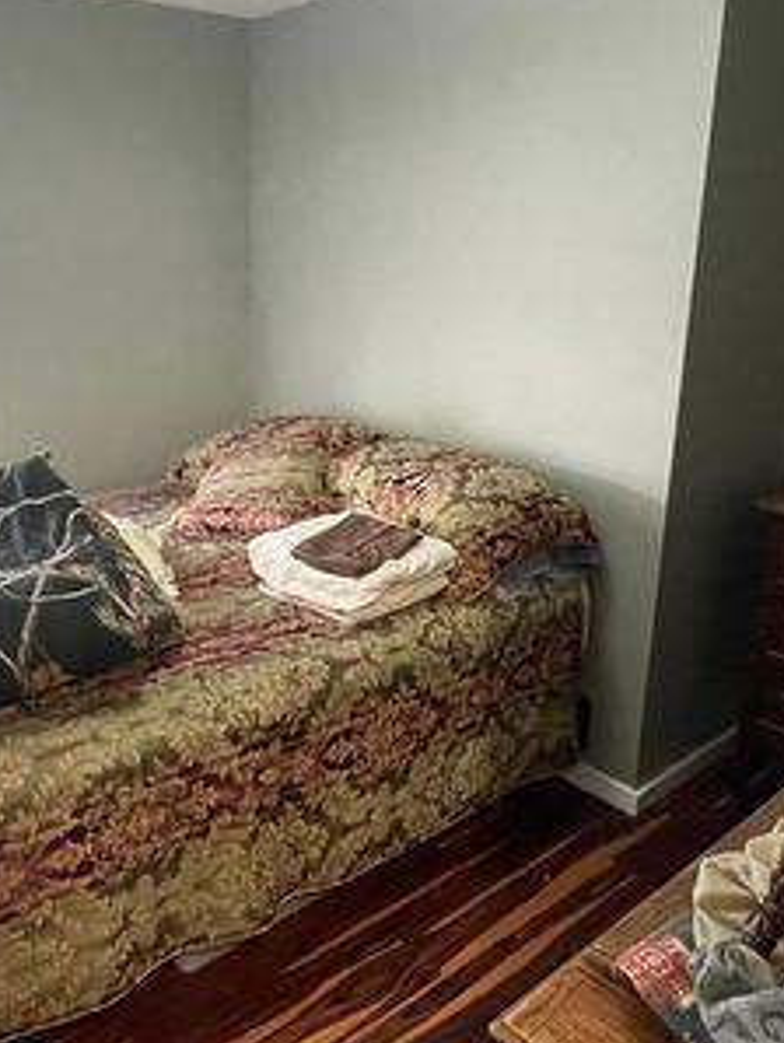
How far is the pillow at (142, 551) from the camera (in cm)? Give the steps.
Opposite edges: (105, 510), (174, 600)
Real size ~ 29.8 cm
Apparent size = sqrt((174 - 105)**2 + (600 - 510)**2) = 113 px
Focal length ~ 880 px
Distance = focal length * real size / apparent size = 880 * 29.8 / 113 = 232.1 cm
